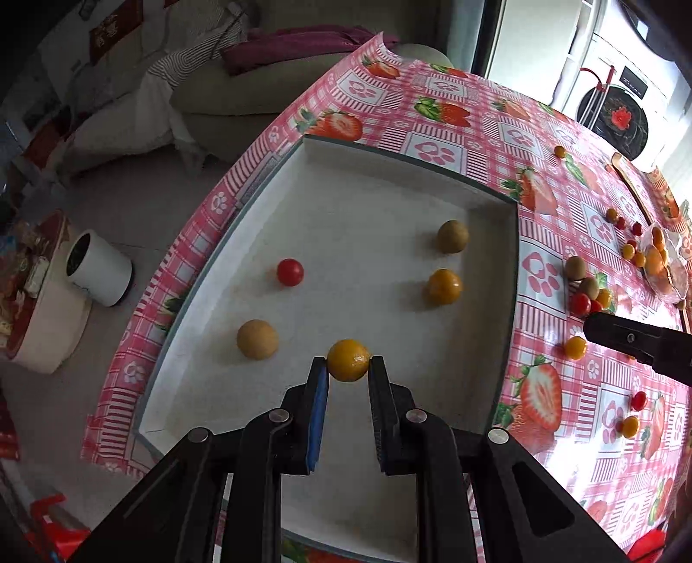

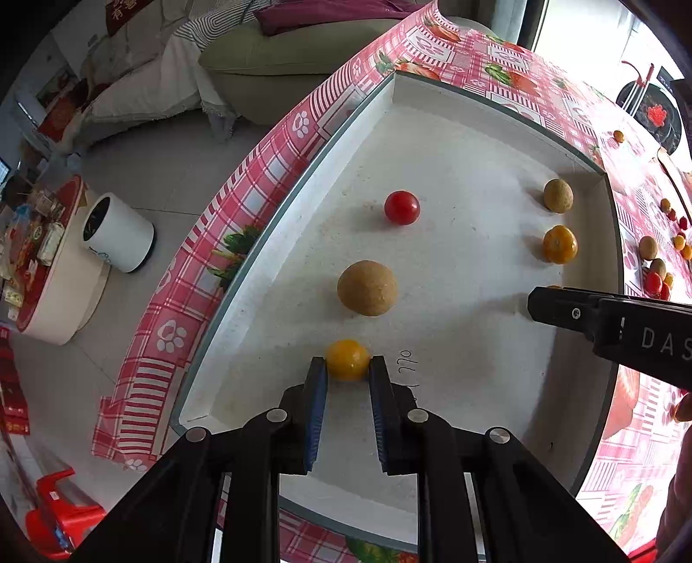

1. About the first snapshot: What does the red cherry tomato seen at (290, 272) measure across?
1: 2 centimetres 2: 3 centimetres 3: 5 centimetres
1
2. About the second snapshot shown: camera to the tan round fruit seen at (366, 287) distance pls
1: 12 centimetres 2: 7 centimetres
1
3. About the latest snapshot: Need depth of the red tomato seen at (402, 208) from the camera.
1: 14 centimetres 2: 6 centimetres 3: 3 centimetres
1
